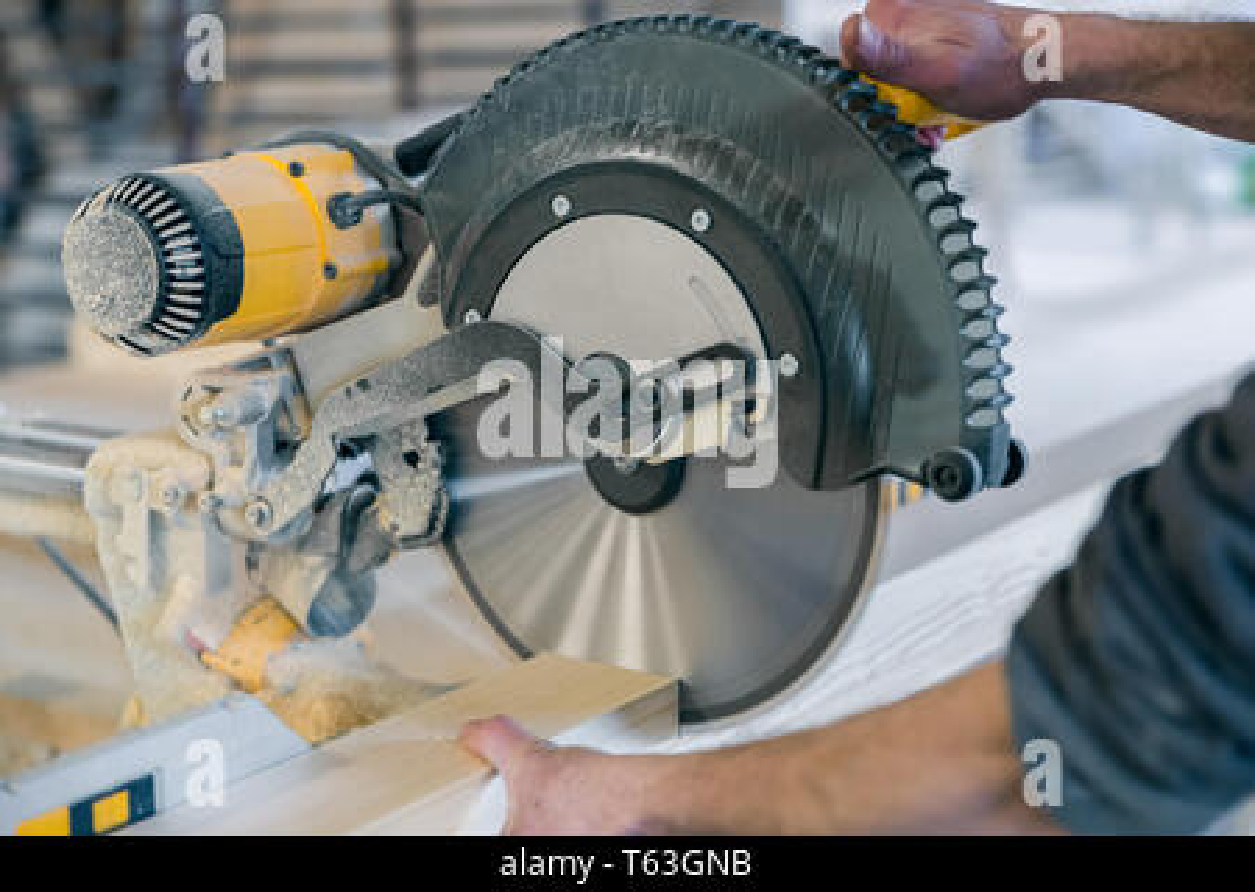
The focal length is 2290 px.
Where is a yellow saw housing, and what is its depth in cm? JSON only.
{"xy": [230, 249], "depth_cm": 138.1}
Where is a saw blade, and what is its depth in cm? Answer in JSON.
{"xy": [667, 556], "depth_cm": 146.3}
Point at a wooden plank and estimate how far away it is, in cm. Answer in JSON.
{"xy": [430, 756], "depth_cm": 137.6}
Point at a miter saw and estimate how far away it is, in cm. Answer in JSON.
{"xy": [592, 294], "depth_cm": 136.9}
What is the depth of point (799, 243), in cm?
129.7
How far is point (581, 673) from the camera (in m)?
1.502
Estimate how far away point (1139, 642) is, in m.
1.012
